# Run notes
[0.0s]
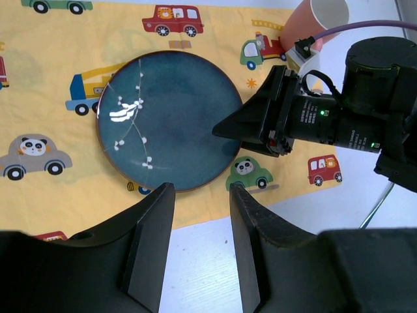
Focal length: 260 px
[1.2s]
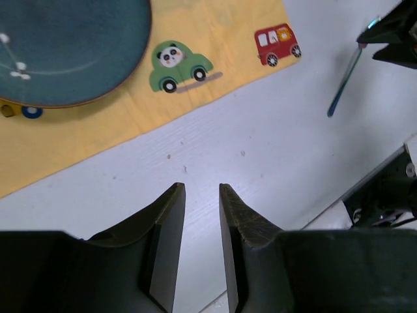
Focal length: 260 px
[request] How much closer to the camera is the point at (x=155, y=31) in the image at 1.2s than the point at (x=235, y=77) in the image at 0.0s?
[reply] 136 mm
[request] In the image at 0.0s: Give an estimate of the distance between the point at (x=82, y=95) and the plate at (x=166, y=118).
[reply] 125 mm
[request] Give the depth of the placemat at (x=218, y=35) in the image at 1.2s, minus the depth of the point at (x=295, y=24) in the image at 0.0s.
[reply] -88 mm
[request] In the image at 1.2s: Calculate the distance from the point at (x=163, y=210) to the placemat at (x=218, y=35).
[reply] 313 mm
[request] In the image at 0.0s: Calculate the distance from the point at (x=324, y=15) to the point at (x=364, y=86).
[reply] 277 mm
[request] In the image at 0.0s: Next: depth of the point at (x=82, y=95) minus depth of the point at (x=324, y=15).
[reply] -76 mm
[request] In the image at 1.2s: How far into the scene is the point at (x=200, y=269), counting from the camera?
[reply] 345 mm
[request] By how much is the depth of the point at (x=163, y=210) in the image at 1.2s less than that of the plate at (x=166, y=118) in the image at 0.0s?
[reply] 298 mm
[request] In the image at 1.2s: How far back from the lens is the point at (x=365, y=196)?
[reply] 460 mm
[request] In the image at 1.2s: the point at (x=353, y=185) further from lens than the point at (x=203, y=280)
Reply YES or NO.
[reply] YES
